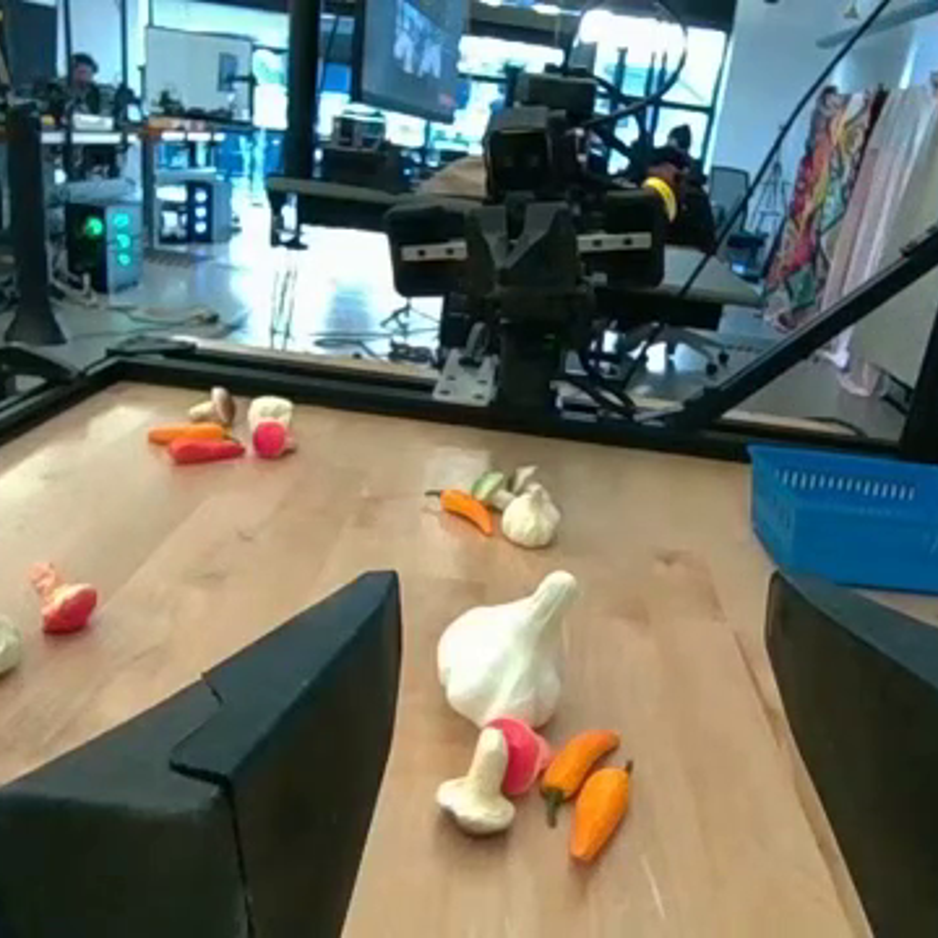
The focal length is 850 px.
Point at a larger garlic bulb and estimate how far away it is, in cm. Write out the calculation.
Pixel: (498, 642)
Opposite edges: (442, 636), (560, 655)
Size in the image = √((560 − 442)² + (655 − 636)²) = 120 px
True size ≈ 5.2 cm
Depth = focal length × true size / size in the image = 850 × 5.2 / 120 = 36.8 cm
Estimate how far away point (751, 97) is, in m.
3.784
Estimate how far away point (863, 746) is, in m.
0.084
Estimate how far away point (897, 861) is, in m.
0.079
